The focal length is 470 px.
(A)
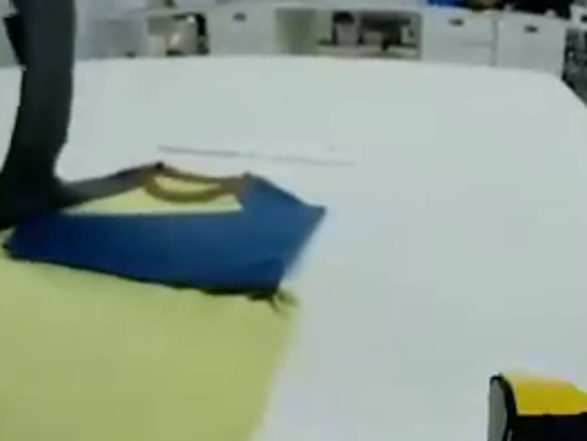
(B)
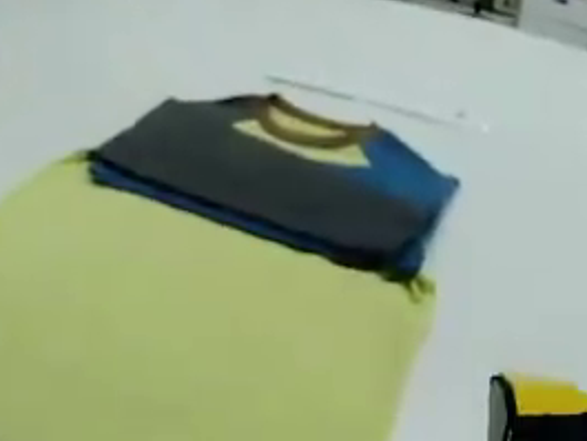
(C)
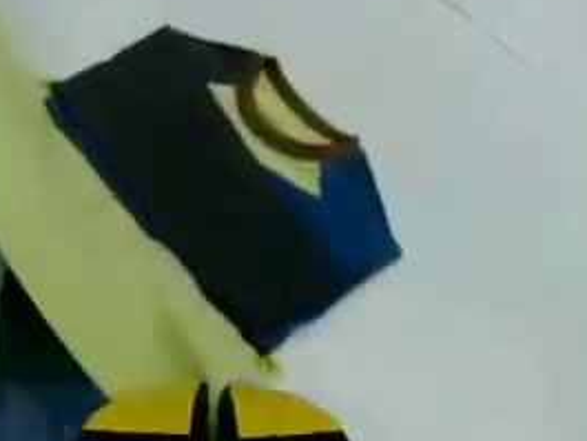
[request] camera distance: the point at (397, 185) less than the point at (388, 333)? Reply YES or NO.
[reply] NO.
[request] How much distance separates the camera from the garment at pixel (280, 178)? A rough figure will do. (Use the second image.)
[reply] 42 cm.
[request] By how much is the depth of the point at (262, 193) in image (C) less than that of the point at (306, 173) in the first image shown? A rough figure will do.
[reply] 19 cm.
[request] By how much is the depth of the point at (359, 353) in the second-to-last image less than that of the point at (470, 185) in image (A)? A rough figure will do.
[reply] 27 cm.
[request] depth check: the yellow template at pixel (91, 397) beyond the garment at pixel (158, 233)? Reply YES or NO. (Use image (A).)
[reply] NO.
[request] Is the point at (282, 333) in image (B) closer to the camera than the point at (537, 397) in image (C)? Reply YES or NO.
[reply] YES.
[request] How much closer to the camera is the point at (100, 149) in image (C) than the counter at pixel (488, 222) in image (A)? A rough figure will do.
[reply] 9 cm.
